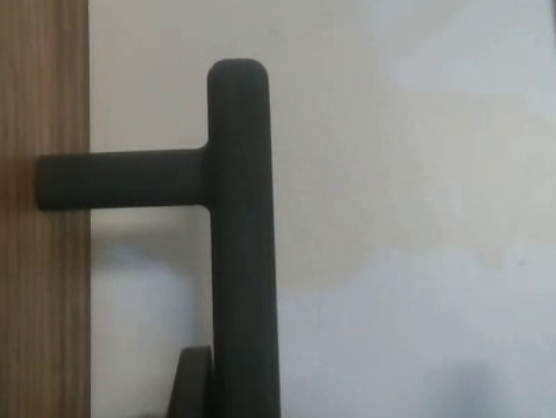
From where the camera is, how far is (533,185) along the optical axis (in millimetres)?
260

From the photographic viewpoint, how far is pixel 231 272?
160 mm

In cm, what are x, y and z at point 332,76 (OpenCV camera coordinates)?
(1.8, -4.3, 26.7)

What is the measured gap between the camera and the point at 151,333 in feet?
0.838

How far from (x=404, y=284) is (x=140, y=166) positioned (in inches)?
4.44

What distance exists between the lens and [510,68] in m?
0.266

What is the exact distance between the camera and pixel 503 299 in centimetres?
25.5

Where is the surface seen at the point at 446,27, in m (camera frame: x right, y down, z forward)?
(0.054, -0.058, 0.269)

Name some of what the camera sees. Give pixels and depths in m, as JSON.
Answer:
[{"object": "handle", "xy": [244, 250], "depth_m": 0.161}]

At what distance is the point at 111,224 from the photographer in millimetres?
261

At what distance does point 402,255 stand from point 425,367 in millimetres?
35

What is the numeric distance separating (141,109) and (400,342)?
0.365 ft

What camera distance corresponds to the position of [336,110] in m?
0.265

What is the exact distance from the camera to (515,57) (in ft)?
0.874

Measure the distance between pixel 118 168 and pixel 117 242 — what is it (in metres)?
0.089
